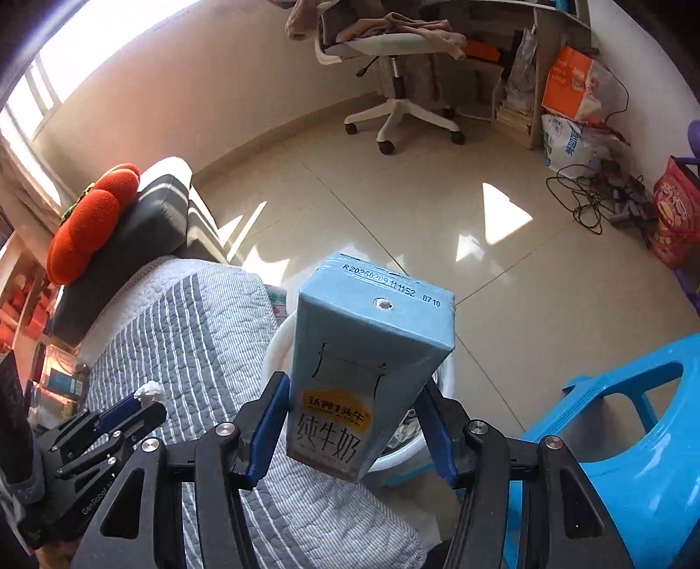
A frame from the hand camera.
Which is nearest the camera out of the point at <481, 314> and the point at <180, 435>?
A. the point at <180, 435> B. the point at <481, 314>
A.
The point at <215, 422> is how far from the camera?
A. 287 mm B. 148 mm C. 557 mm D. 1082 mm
A.
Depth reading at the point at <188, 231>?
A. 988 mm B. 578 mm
B.
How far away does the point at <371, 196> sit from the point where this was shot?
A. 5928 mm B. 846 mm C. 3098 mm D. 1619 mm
B.
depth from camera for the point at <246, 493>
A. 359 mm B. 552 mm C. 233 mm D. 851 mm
C.
